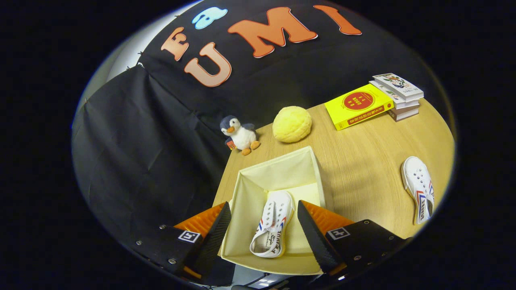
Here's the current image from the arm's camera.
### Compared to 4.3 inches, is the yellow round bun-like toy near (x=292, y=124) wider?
yes

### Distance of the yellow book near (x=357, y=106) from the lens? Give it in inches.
14.9 inches

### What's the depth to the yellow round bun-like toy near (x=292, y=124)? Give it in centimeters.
46.9 centimeters

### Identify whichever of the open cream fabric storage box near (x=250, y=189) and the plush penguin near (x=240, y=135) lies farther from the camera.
the plush penguin

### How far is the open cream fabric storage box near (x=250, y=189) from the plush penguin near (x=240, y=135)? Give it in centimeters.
36.4 centimeters

